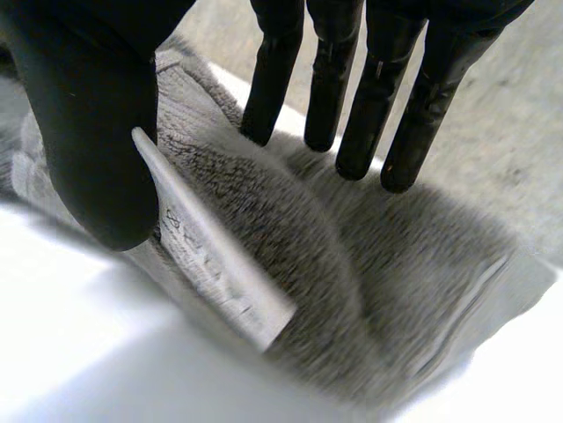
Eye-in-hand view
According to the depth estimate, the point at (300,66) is 60.9 centimetres from the camera.
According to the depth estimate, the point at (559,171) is 42.5 centimetres from the camera.
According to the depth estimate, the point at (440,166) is 50.2 centimetres from the camera.
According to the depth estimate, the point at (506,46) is 43.9 centimetres from the camera.
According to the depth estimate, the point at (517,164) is 44.9 centimetres from the camera.
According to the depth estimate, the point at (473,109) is 46.8 centimetres from the camera.
